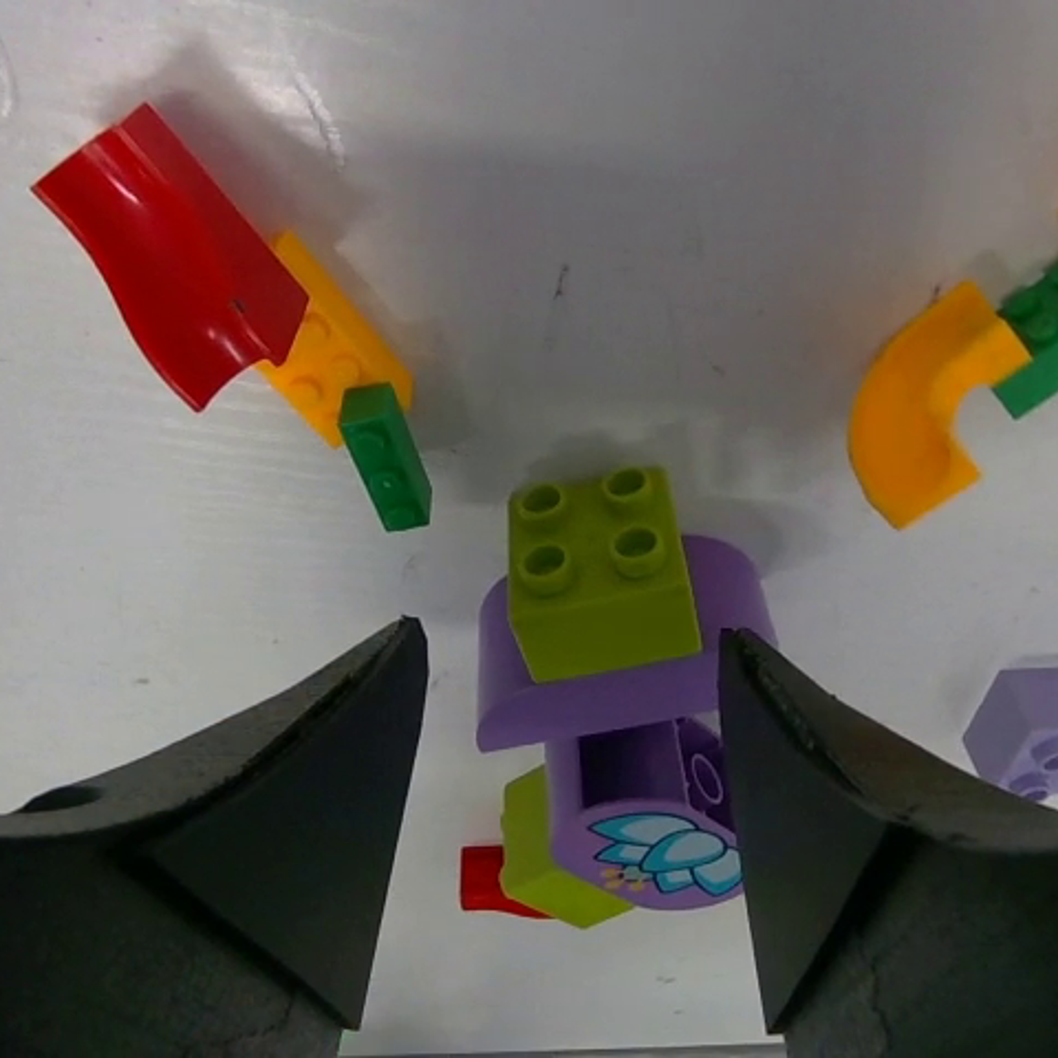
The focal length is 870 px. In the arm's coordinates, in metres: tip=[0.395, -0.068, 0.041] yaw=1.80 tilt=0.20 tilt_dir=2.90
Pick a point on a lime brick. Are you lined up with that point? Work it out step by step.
Lime brick: pixel (598, 574)
Spot straight below the gripper: (568, 632)
Gap right in the image ≈ 0.005 m
Gap up in the image ≈ 0.008 m
Image right, in the arm's axes = (cos(yaw), sin(yaw)) = (cos(1.80), sin(1.80)) = (-0.227, 0.974)
Image up, in the arm's axes = (-sin(yaw), cos(yaw)) = (-0.974, -0.227)
Move = gap right × image right + gap up × image up = 0.005 × (-0.227, 0.974) + 0.008 × (-0.974, -0.227) = (-0.009, 0.003) m
Target = tip + move = (0.395, -0.068) + (-0.009, 0.003) = (0.386, -0.065) m
Distance to move = √((-0.009)² + 0.003²) = 0.009 m
Lined up (within 0.02 m)? 0.009 < 0.02, so yes
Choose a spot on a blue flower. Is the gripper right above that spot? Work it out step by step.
Blue flower: pixel (662, 849)
Spot straight below the gripper: (568, 632)
Gap right in the image ≈ 0.021 m
Gap up in the image ≈ -0.081 m
Image right, in the arm's axes = (cos(yaw), sin(yaw)) = (cos(1.80), sin(1.80)) = (-0.227, 0.974)
Image up, in the arm's axes = (-sin(yaw), cos(yaw)) = (-0.974, -0.227)
Move = gap right × image right + gap up × image up = 0.021 × (-0.227, 0.974) + (-0.081) × (-0.974, -0.227) = (0.074, 0.039) m
Target = tip + move = (0.395, -0.068) + (0.074, 0.039) = (0.469, -0.029) m
Distance to move = √(0.074² + 0.039²) = 0.084 m
Lined up (within 0.02 m)? 0.084 ≥ 0.02, so no
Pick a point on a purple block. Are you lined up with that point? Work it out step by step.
Purple block: pixel (1050, 732)
Spot straight below the gripper: (568, 632)
Gap right in the image ≈ 0.118 m
Gap up in the image ≈ -0.062 m
Image right, in the arm's axes = (cos(yaw), sin(yaw)) = (cos(1.80), sin(1.80)) = (-0.227, 0.974)
Image up, in the arm's axes = (-sin(yaw), cos(yaw)) = (-0.974, -0.227)
Move = gap right × image right + gap up × image up = 0.118 × (-0.227, 0.974) + (-0.062) × (-0.974, -0.227) = (0.034, 0.129) m
Target = tip + move = (0.395, -0.068) + (0.034, 0.129) = (0.429, 0.061) m
Distance to move = √(0.034² + 0.129²) = 0.133 m
Lined up (within 0.02 m)? 0.133 ≥ 0.02, so no
